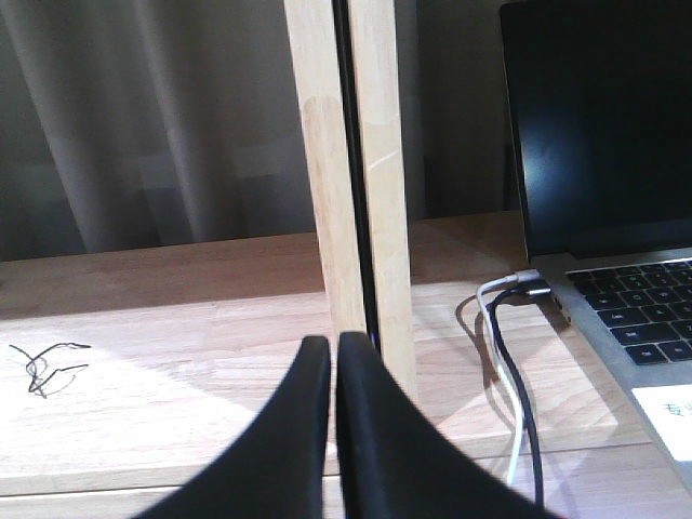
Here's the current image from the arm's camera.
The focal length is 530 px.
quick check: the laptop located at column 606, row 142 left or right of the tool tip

To grasp the laptop located at column 606, row 142, the jaws have to slide right.

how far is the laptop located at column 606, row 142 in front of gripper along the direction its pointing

For the fingertips to be even with the laptop located at column 606, row 142, the arm must advance 0.336 m.

